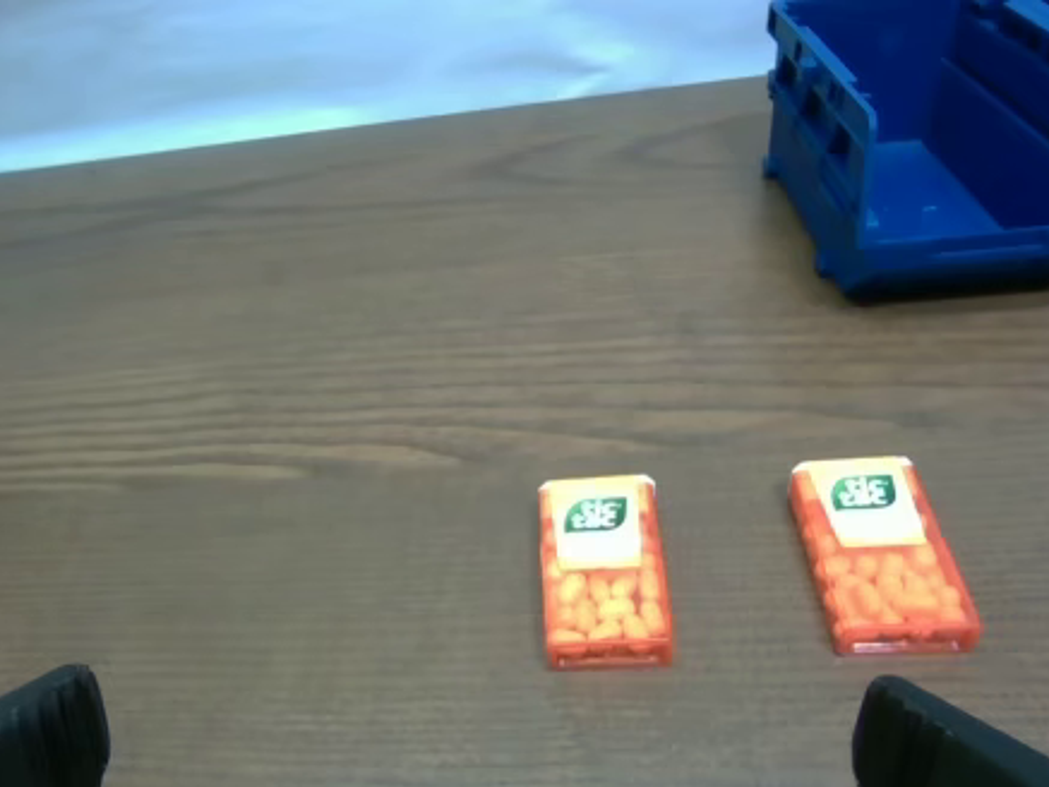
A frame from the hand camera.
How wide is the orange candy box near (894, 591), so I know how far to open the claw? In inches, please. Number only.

1.6

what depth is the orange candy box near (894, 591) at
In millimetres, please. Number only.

220

